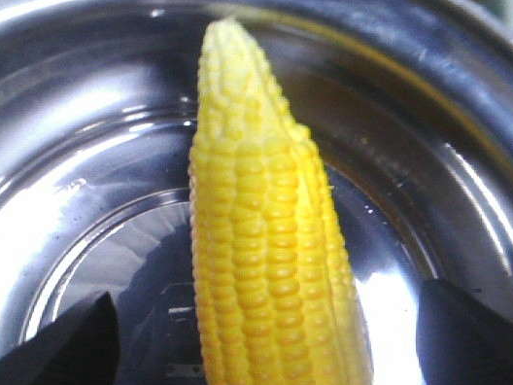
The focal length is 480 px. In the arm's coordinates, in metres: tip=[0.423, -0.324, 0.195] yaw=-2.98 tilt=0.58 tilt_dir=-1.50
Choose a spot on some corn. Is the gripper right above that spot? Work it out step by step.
Corn: pixel (289, 371)
Spot straight below the gripper: (266, 315)
Offset right in the picture ≈ 0.004 m
Offset up in the picture ≈ -0.012 m
Picture right, in the arm's axes = (cos(yaw), sin(yaw)) = (cos(-2.98), sin(-2.98)) = (-0.987, -0.161)
Picture up, in the arm's axes = (-sin(yaw), cos(yaw)) = (0.161, -0.987)
Move = offset right * picture right + offset up * picture up = 0.004 * (-0.987, -0.161) + (-0.012) * (0.161, -0.987) = (-0.006, 0.011) m
Goal = tip + move = (0.423, -0.324) + (-0.006, 0.011) = (0.417, -0.313) m
Distance to move = sqrt((-0.006)^2 + 0.011^2) = 0.013 m
Lined up (within 0.02 m)? 0.013 < 0.02, so yes
